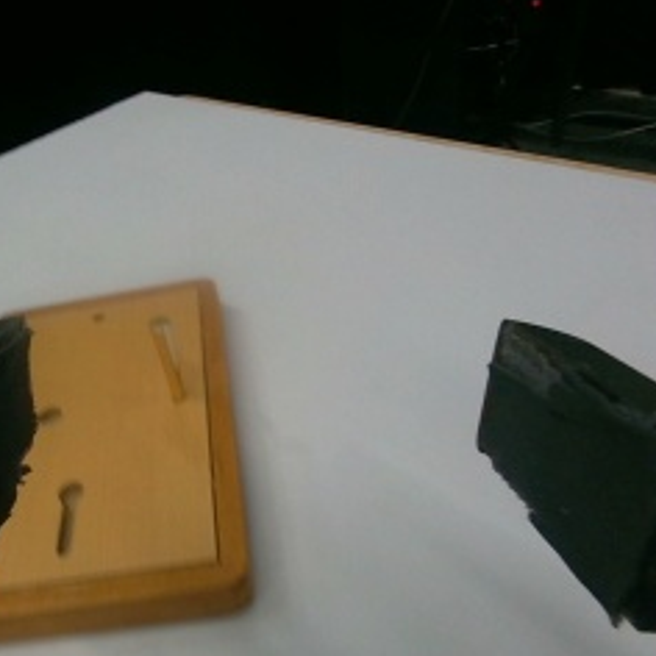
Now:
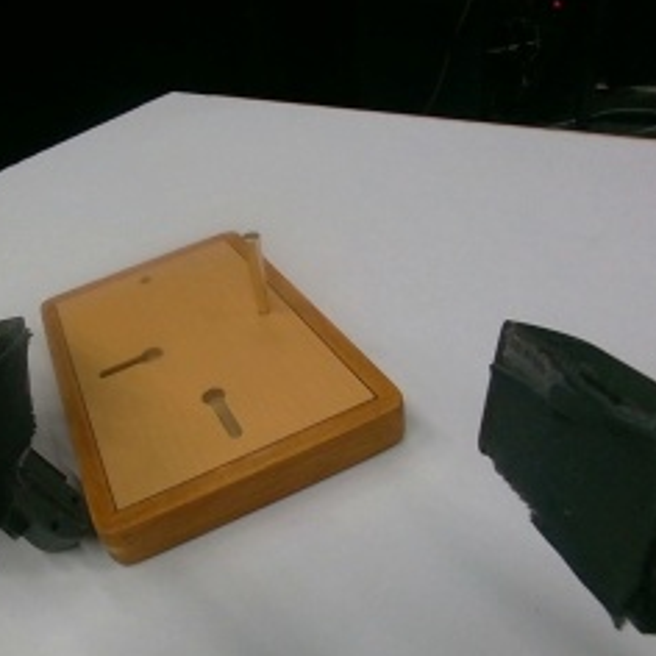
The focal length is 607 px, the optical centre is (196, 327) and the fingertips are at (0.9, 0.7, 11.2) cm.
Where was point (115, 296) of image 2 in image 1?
[63, 328]
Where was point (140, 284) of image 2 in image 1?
[91, 321]
